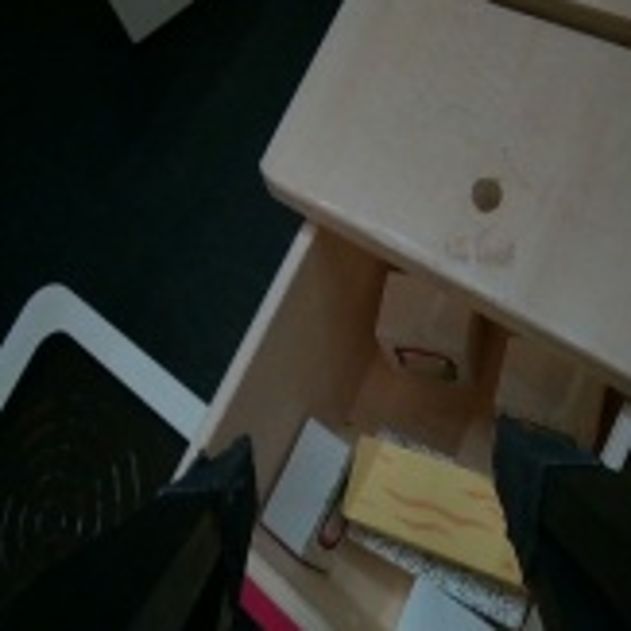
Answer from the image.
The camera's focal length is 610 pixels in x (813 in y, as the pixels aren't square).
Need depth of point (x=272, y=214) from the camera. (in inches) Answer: It's about 9.2 inches away.
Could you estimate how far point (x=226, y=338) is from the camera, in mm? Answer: Somewhere near 223 millimeters.
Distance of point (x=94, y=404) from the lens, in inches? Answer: Roughly 9.0 inches from the viewpoint.
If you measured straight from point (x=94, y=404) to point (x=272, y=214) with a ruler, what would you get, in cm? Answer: Somewhere around 8.5 centimeters.
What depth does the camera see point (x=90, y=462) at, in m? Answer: Roughly 0.221 meters.
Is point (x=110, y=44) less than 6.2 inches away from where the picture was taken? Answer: Nope.
